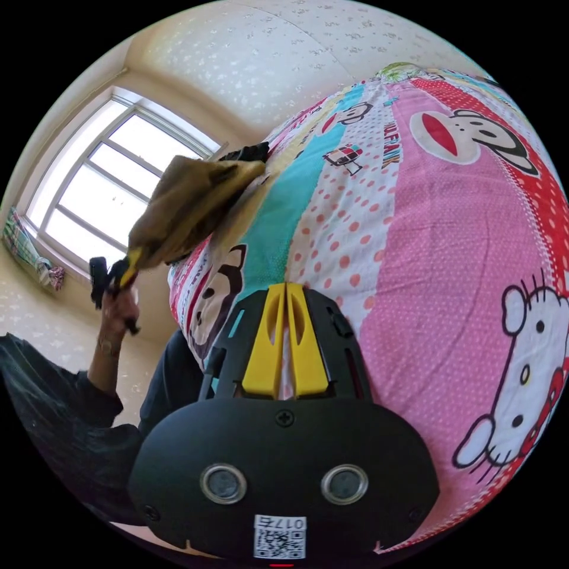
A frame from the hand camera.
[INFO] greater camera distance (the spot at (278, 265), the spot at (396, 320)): spot at (278, 265)
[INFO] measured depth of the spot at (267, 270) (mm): 187
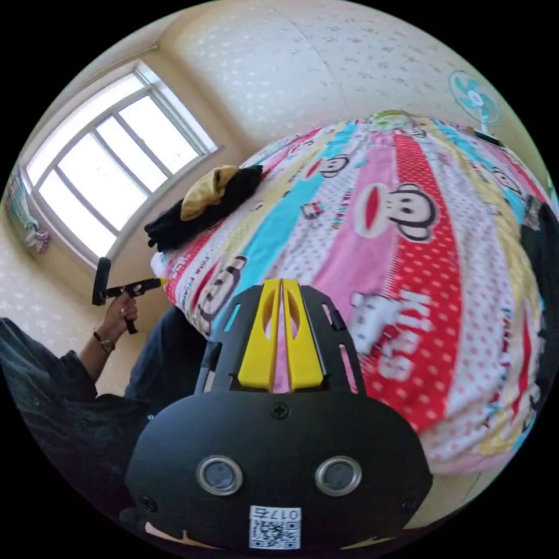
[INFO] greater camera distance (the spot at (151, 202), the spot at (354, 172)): spot at (151, 202)
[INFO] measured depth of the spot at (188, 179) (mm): 1356
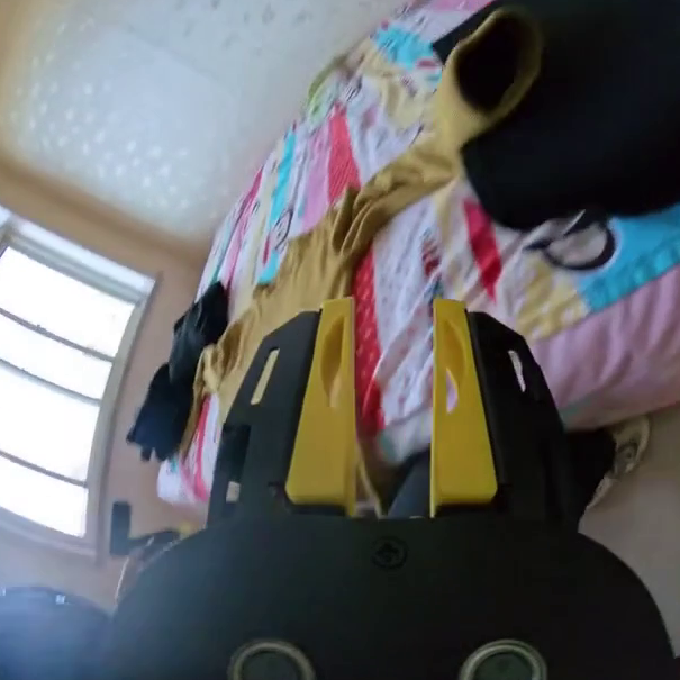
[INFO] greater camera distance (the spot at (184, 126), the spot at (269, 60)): spot at (184, 126)
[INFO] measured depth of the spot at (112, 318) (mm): 1943
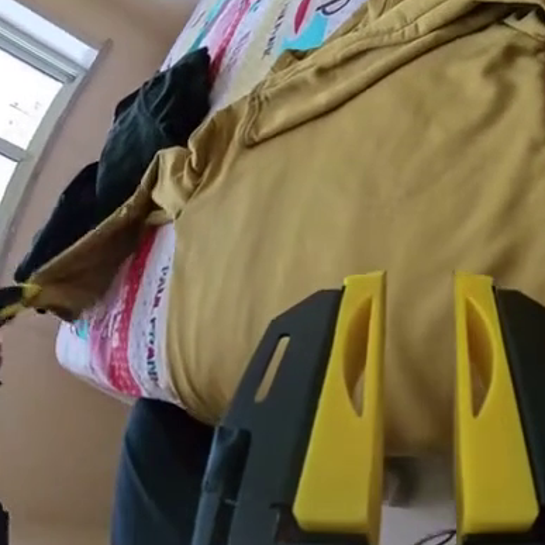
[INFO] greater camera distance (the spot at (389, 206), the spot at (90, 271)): spot at (90, 271)
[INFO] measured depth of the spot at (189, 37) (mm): 1380
